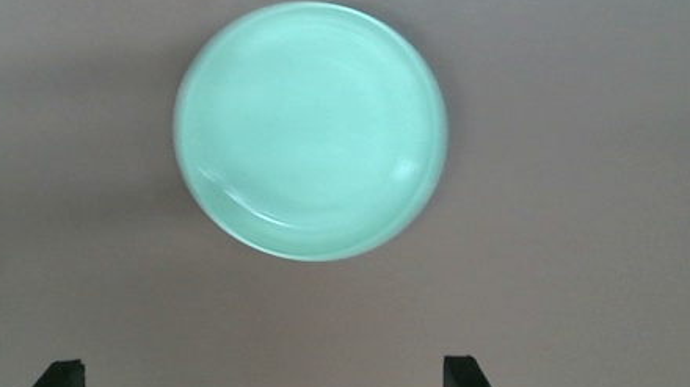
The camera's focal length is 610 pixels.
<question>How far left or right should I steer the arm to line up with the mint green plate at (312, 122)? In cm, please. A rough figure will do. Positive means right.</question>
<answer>2</answer>
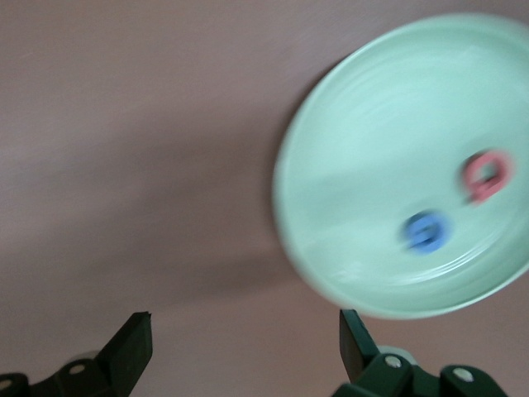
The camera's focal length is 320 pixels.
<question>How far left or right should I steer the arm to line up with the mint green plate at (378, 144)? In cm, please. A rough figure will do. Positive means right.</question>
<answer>9</answer>
